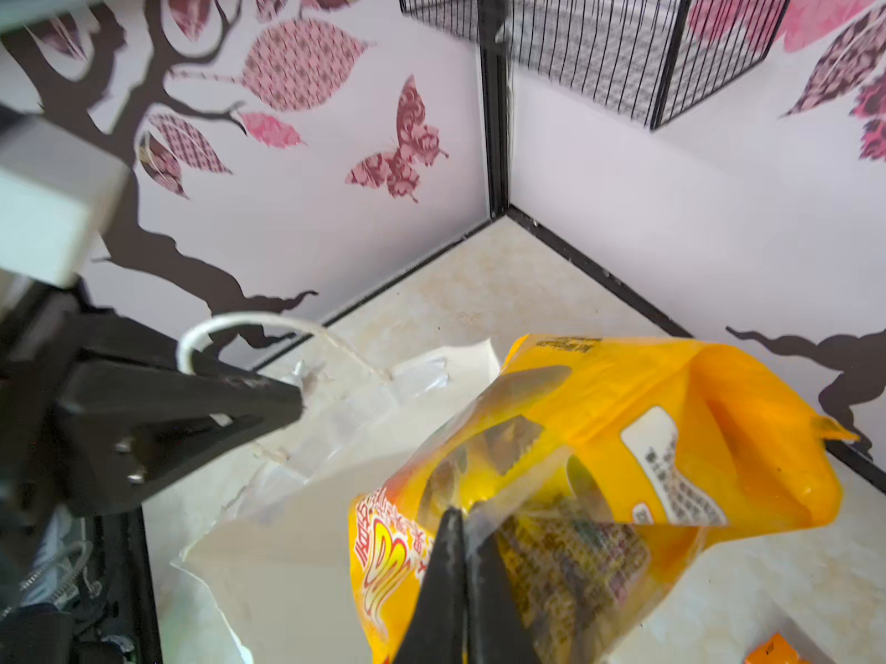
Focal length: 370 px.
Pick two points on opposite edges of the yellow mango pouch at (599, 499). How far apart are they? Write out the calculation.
Actual size ≈ 16.1 cm
Opposite edges: (356, 499), (840, 499)
Apparent size = 840 - 356 = 484 px
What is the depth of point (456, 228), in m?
0.764
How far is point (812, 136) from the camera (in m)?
0.351
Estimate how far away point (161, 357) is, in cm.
15.4
